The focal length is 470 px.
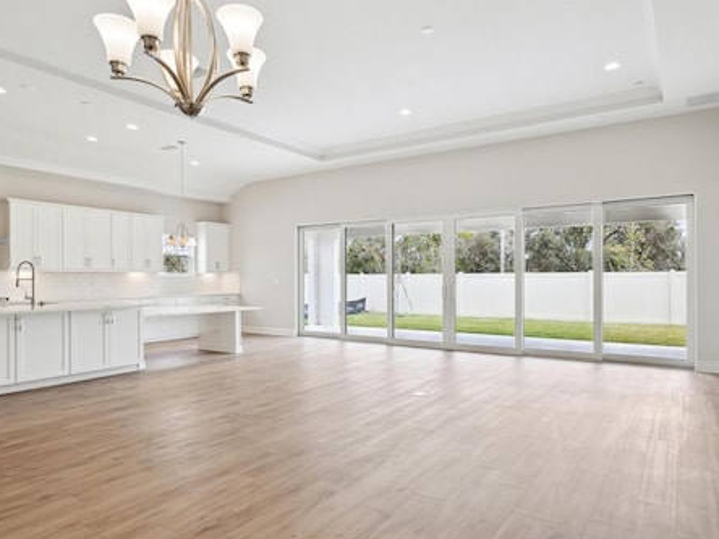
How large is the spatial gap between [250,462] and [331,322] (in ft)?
22.0

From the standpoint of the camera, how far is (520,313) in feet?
23.7

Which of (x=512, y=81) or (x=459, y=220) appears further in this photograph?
(x=459, y=220)

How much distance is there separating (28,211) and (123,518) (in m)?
7.00

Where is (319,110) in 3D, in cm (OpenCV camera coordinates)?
(-52, -212, 642)

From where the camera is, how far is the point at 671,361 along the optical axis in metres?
6.15

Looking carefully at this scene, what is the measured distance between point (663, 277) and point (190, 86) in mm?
6199

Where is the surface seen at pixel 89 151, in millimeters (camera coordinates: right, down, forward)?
(-4442, -1942, 7981)

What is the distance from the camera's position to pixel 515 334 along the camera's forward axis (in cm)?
729

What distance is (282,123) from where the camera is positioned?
273 inches

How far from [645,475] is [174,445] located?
123 inches

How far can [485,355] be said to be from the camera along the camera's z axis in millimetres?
7278

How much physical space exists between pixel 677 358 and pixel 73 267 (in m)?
9.38

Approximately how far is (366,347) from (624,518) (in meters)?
6.07

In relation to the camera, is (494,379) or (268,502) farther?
(494,379)

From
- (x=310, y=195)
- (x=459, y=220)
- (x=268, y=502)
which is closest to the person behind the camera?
(x=268, y=502)

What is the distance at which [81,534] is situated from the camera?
222cm

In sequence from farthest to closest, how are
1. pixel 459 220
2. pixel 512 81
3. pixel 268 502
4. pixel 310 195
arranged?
pixel 310 195 → pixel 459 220 → pixel 512 81 → pixel 268 502

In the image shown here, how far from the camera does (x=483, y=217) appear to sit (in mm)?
7706

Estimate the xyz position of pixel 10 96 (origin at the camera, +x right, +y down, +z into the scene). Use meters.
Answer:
(-4.03, -2.00, 5.62)

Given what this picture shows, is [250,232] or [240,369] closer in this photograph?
[240,369]

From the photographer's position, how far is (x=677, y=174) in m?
6.09

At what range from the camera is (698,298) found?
590cm
